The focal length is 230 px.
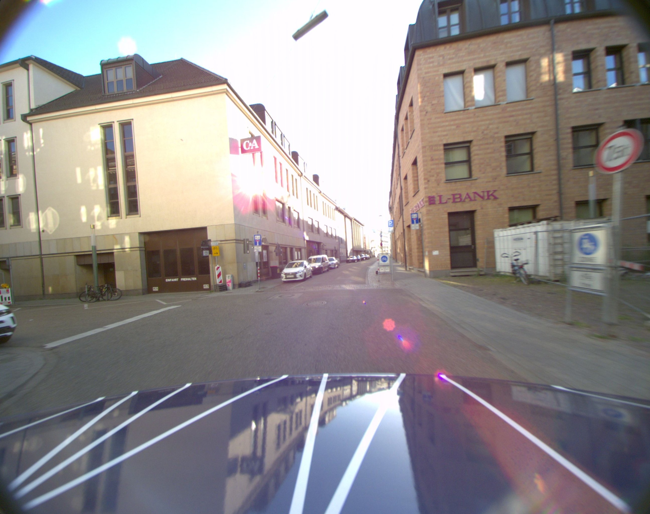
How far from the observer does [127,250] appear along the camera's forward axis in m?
14.9

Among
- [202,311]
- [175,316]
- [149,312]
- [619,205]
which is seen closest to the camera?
[175,316]

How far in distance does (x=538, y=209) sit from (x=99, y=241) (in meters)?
26.4

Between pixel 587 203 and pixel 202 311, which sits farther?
pixel 587 203

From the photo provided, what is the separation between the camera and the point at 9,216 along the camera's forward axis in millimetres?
15974

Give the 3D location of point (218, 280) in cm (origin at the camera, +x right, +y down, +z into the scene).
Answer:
(-642, 126, 1360)

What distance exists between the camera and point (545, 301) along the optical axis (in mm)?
6749

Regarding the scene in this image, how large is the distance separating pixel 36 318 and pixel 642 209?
91.9ft

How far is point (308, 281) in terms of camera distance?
16.5 meters

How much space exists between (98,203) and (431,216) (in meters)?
21.0

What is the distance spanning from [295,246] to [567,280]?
20.7 m

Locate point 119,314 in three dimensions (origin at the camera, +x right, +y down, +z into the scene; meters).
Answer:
(-8.32, 2.19, 9.20)

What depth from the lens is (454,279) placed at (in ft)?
40.6

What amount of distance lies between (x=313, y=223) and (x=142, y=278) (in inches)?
841

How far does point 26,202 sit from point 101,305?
1090 cm

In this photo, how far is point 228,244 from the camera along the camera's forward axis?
45.8ft

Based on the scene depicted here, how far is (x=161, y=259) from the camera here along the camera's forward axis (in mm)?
15052

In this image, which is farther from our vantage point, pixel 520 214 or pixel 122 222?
pixel 122 222

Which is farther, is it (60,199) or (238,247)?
(60,199)

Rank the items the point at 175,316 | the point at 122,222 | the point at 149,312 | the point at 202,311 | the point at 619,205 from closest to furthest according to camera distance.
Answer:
the point at 175,316 → the point at 202,311 → the point at 149,312 → the point at 619,205 → the point at 122,222

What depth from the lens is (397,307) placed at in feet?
24.3

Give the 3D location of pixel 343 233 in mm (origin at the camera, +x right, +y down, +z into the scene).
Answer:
(3793, -5967, 51513)

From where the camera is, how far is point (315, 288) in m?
12.5
